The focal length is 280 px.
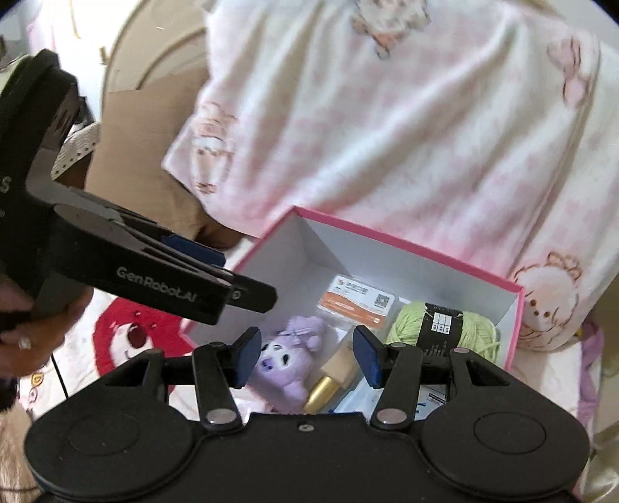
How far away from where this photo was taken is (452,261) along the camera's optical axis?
25.9cm

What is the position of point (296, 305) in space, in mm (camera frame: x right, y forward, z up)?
(-14, 377, -50)

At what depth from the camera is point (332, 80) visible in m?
0.258

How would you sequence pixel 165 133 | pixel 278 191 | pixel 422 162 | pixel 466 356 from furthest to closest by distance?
1. pixel 165 133
2. pixel 278 191
3. pixel 422 162
4. pixel 466 356

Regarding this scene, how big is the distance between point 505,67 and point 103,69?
50.16 inches

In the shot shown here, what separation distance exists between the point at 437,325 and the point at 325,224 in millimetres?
169

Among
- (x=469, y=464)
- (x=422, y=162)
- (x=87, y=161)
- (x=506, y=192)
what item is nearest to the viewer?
(x=469, y=464)

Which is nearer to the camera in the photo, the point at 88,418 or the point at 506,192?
the point at 88,418

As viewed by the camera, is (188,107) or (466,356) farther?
(188,107)

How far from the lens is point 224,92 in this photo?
1.021ft

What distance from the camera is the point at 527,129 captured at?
7.21 inches

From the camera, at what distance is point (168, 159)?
0.416m

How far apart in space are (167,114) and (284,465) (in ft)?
1.805

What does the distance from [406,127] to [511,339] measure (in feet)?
0.739

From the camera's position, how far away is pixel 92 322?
1.329 feet

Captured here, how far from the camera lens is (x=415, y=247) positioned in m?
0.278

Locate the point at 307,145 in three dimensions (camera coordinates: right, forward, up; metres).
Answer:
(0.000, 0.312, 0.140)

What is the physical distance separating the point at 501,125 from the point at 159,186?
1.695ft

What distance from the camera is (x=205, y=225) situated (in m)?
0.445

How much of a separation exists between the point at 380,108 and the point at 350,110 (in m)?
0.033

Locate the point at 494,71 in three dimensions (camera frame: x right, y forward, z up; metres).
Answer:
(0.169, 0.172, 0.177)

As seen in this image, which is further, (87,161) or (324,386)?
(87,161)

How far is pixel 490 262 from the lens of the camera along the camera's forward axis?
0.862 ft
